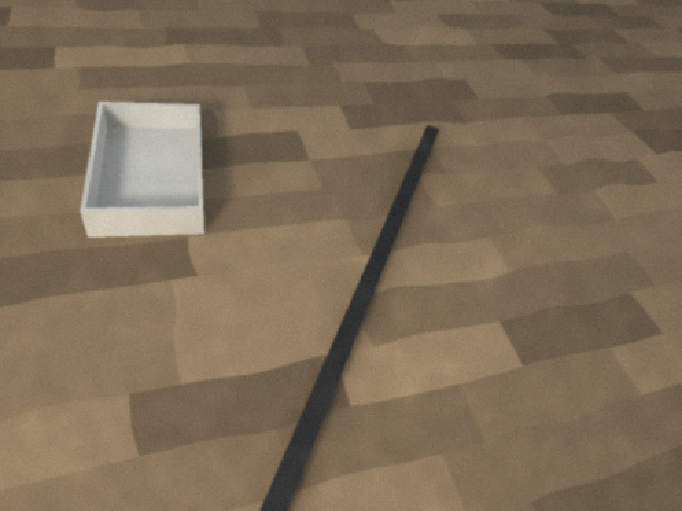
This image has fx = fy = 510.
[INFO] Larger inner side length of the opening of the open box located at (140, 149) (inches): 3.3
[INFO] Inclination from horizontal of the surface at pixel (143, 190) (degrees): 0
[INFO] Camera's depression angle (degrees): 50
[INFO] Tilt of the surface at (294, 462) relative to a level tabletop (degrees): 0
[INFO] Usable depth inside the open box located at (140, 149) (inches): 0.7
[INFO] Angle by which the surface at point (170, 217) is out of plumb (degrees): 1
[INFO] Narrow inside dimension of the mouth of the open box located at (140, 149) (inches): 2.1
